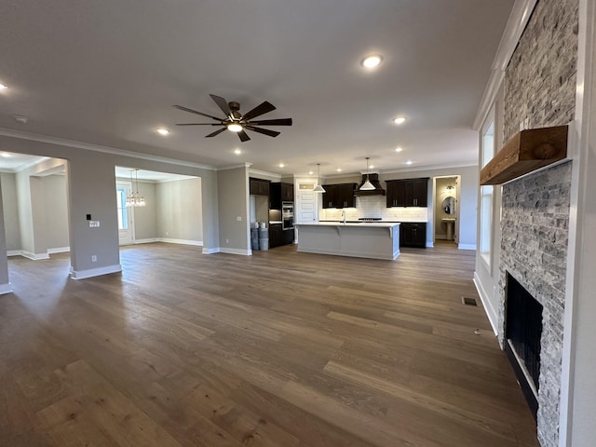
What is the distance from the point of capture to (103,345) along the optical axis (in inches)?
99.5

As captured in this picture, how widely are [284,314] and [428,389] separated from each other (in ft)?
5.88

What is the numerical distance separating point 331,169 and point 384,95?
5.55 metres

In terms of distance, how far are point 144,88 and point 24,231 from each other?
8383mm

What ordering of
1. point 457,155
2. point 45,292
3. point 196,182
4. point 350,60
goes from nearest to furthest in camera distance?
point 350,60, point 45,292, point 457,155, point 196,182

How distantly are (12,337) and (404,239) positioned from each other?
899cm

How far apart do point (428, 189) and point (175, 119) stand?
784cm

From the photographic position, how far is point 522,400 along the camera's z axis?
1736 mm

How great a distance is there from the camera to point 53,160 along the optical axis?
5938 millimetres

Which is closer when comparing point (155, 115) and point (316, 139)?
point (155, 115)

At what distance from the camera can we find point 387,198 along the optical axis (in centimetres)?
891

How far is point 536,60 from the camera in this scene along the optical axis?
167cm

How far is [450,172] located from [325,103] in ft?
21.6

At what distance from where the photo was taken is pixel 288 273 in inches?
207

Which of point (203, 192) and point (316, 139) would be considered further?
point (203, 192)

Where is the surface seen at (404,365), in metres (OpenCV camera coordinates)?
(0.93, 1.24, 2.15)

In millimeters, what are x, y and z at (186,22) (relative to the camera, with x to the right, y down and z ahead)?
(-842, -1519, 1862)

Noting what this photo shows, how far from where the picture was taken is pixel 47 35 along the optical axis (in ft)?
6.44

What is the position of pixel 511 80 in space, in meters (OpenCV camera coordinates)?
(1.94, -1.30, 2.24)

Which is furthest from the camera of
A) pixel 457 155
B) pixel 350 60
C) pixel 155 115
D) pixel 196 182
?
pixel 196 182

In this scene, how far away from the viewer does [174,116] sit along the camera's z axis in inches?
142

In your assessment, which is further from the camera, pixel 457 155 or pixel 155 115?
pixel 457 155

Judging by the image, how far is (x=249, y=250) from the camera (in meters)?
7.57
